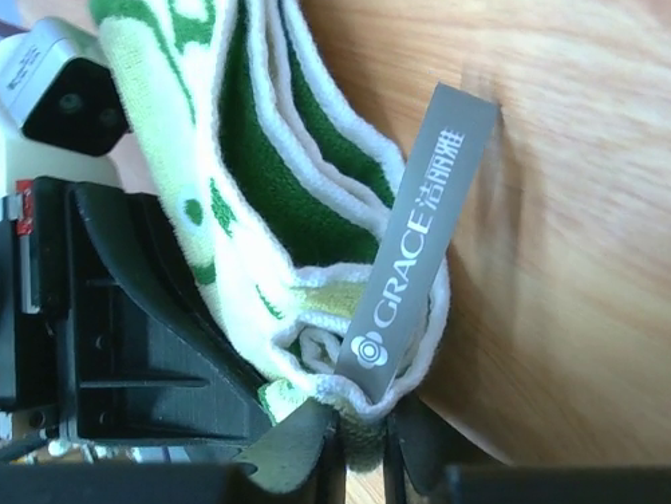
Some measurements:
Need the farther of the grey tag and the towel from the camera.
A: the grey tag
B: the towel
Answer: B
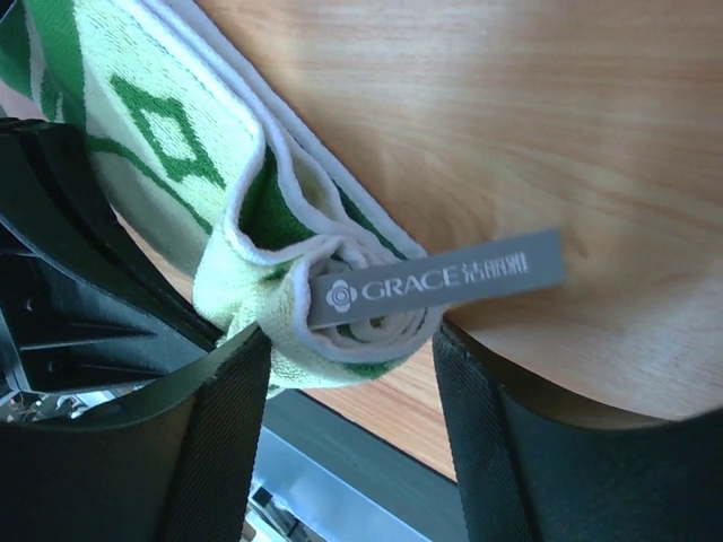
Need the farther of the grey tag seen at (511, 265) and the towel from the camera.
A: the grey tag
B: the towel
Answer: B
